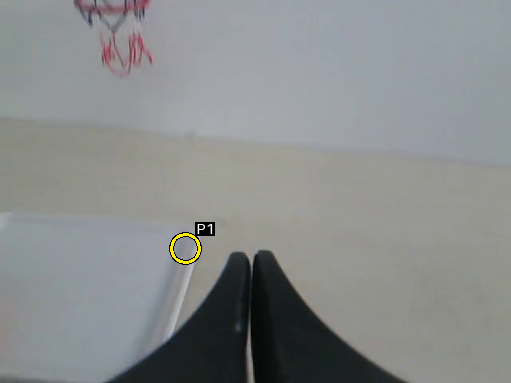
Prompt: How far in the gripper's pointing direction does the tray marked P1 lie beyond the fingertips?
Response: Something like 28.9 centimeters.

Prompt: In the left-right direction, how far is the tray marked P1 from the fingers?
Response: Best guess: 7.4 centimeters left.

